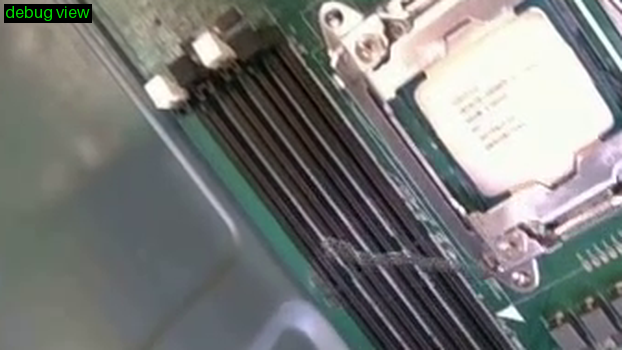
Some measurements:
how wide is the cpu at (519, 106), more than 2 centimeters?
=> Yes.
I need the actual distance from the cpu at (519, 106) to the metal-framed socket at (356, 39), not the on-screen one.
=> Close to 4.9 centimeters.
